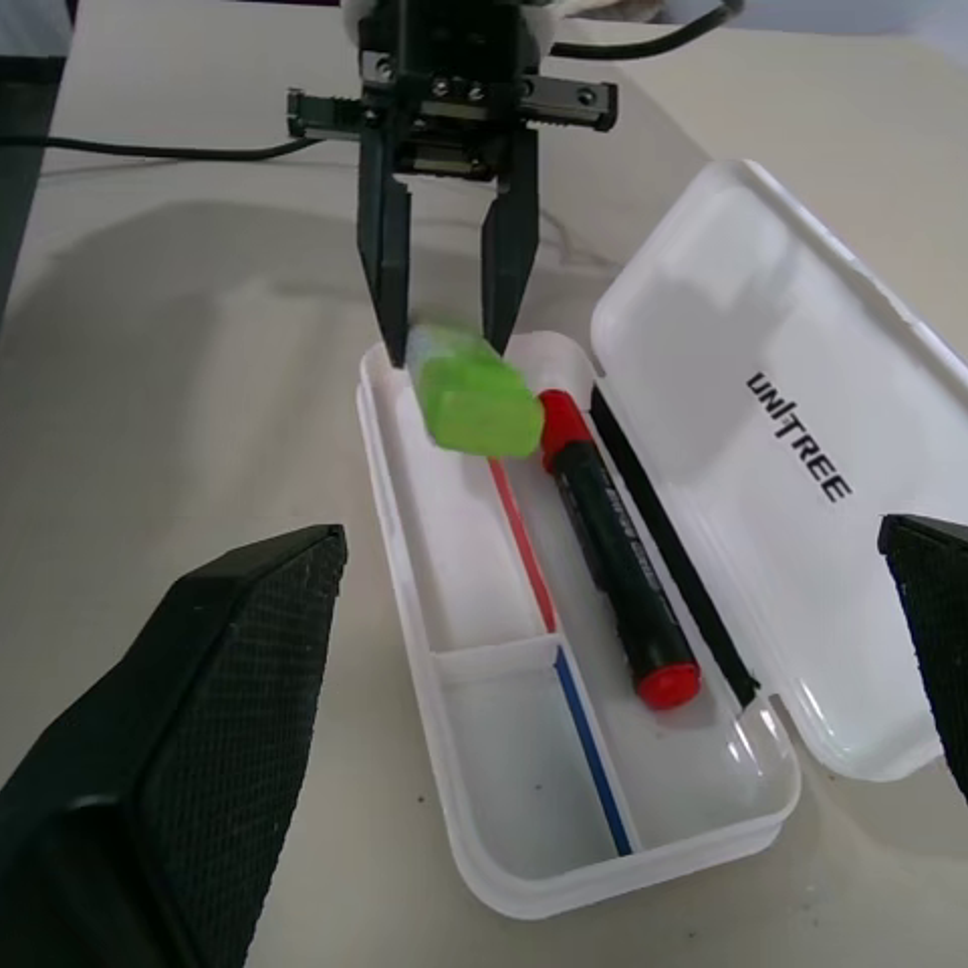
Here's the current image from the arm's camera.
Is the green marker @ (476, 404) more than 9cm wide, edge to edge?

No.

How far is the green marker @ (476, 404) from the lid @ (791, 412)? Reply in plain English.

As the crow flies, the green marker @ (476, 404) to the lid @ (791, 412) is 8.8cm.

